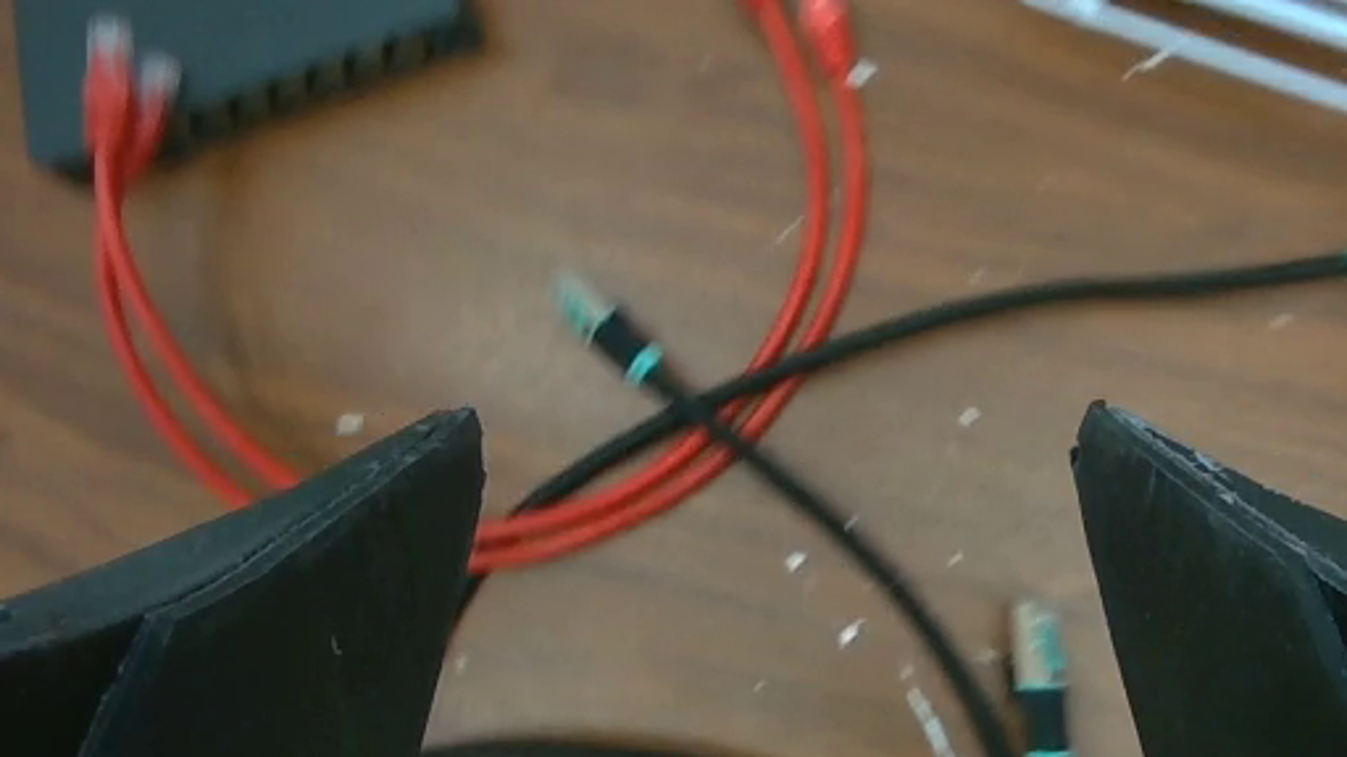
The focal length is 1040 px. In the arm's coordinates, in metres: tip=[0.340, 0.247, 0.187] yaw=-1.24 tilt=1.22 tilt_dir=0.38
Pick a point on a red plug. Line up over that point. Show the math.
Red plug: pixel (824, 11)
Where the gripper would land: (857, 555)
Offset right in the picture ≈ -0.005 m
Offset up in the picture ≈ 0.178 m
Picture right, in the arm's axes = (cos(yaw), sin(yaw)) = (cos(-1.24), sin(-1.24)) = (0.325, -0.946)
Picture up, in the arm's axes = (-sin(yaw), cos(yaw)) = (0.946, 0.325)
Move = offset right · picture right + offset up · picture up = -0.005 · (0.325, -0.946) + 0.178 · (0.946, 0.325) = (0.167, 0.063) m
Target = tip + move = (0.340, 0.247) + (0.167, 0.063) = (0.507, 0.310) m
Distance to move = √(0.167² + 0.063²) = 0.178 m
Lined up already (within 0.02 m)? 0.178 ≥ 0.02, so no
